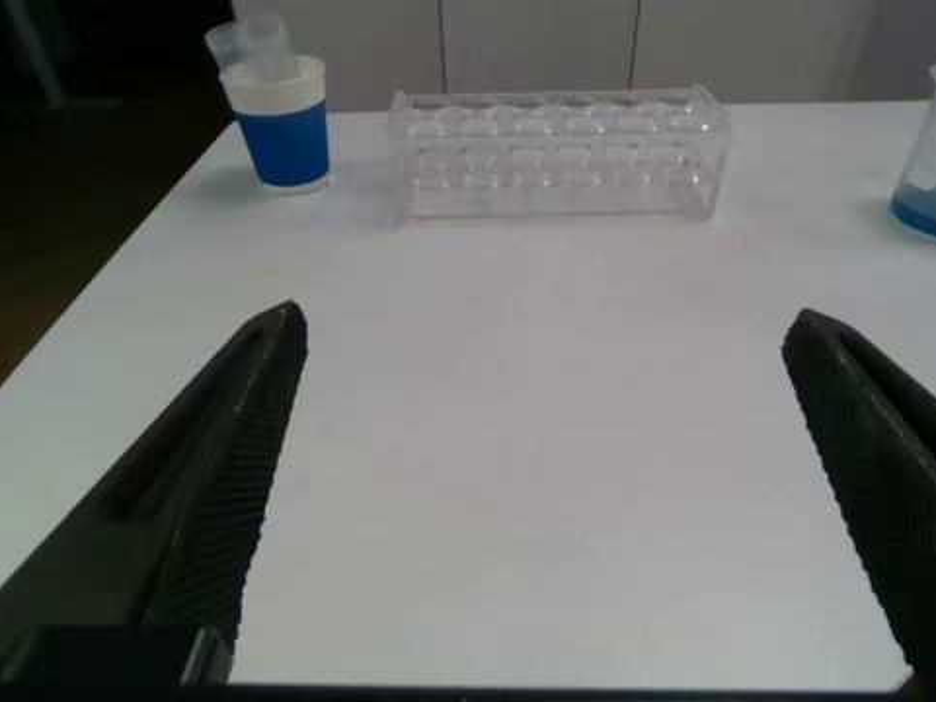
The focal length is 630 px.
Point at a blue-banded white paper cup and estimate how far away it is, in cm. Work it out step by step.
Position in the image: (277, 106)
Opposite edges: (273, 81), (285, 192)
Apparent span = sqrt((285 - 273)**2 + (192 - 81)**2) = 112 px
Real span ~ 8.5 cm
Distance from the camera = focal length * real span / apparent span = 630 * 8.5 / 112 = 47.8 cm
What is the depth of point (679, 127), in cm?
43.4
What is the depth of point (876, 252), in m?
0.427
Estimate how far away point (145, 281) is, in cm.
41.8
